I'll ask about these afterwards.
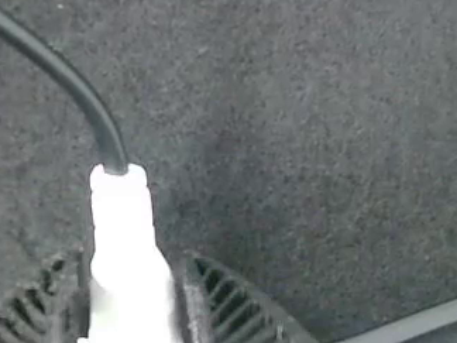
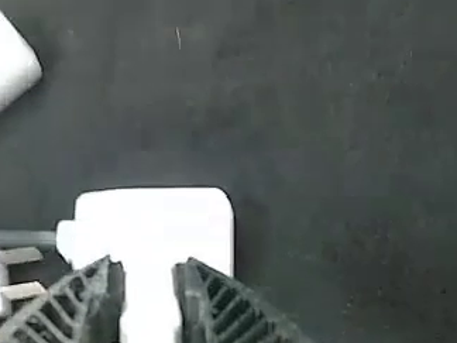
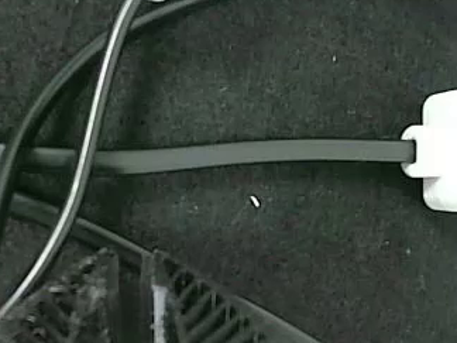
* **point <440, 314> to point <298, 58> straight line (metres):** 0.07
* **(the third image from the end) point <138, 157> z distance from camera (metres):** 0.14
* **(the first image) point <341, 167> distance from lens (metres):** 0.14
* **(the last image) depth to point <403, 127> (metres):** 0.15
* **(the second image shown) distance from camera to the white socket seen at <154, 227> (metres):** 0.19
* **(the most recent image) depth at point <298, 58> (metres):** 0.14
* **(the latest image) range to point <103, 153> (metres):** 0.13
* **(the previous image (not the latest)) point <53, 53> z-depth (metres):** 0.24
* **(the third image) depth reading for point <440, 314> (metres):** 0.15
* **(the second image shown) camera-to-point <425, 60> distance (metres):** 0.22
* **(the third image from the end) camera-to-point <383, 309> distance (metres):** 0.14
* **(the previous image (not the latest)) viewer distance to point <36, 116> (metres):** 0.23
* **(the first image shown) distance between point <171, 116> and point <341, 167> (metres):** 0.04
